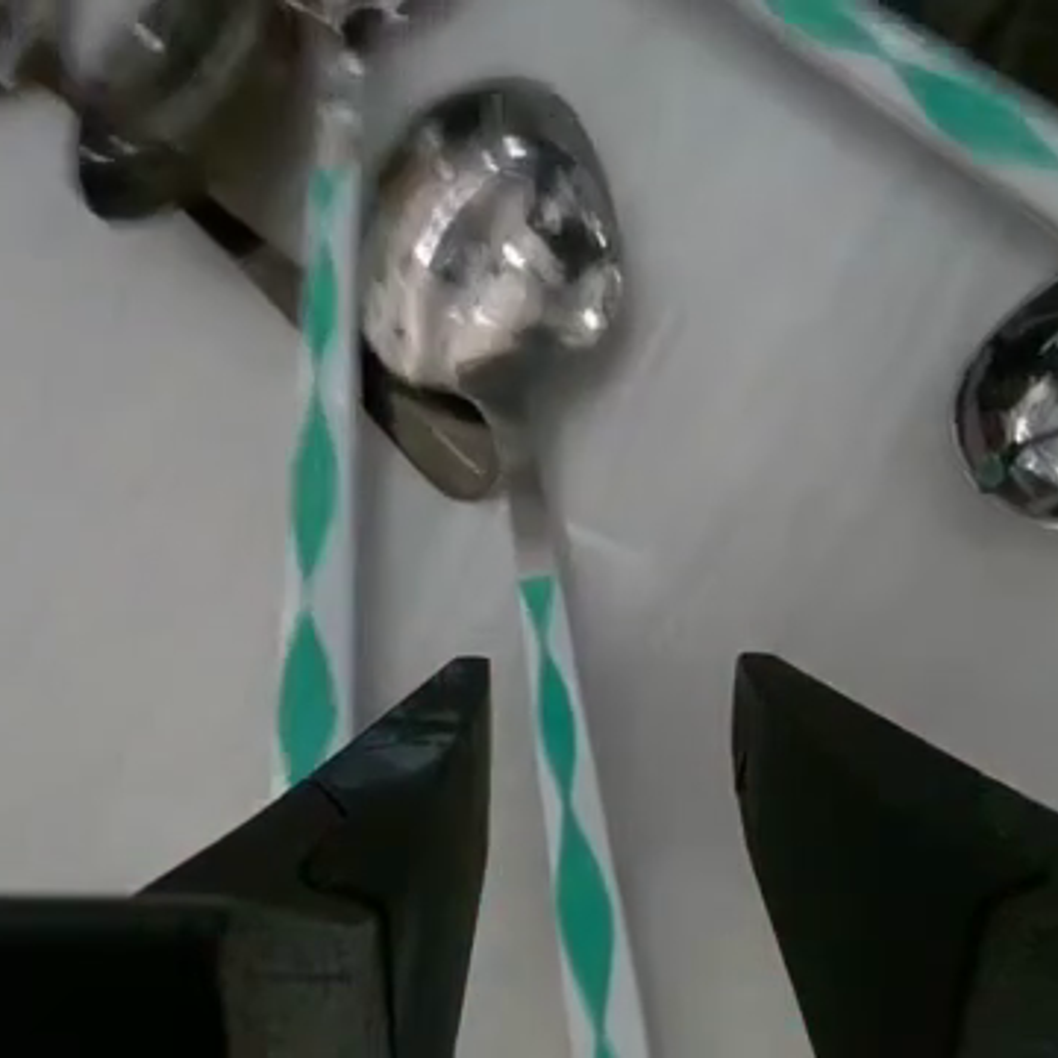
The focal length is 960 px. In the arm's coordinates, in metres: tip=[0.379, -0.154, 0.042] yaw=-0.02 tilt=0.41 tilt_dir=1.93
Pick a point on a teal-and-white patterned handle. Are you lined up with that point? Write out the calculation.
Teal-and-white patterned handle: at (562, 794)
Going straight down, the gripper lands at: (622, 657)
Gap right in the picture ≈ -0.011 m
Gap up in the picture ≈ -0.024 m
Picture right, in the arm's axes = (cos(yaw), sin(yaw)) = (cos(-0.02), sin(-0.02)) = (1.000, -0.020)
Picture up, in the arm's axes = (-sin(yaw), cos(yaw)) = (0.020, 1.000)
Move = gap right × picture right + gap up × picture up = -0.011 × (1.000, -0.020) + (-0.024) × (0.020, 1.000) = (-0.011, -0.024) m
Goal = tip + move = (0.379, -0.154) + (-0.011, -0.024) = (0.368, -0.178) m
Length of the move = √((-0.011)² + (-0.024)²) = 0.026 m
Lined up (within 0.02 m)? 0.026 ≥ 0.02, so no
